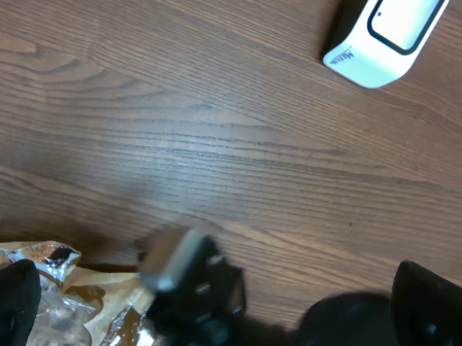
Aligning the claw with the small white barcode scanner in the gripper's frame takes twenty centimetres right and six centimetres up.
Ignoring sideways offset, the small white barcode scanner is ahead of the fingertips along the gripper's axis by thirty-three centimetres.
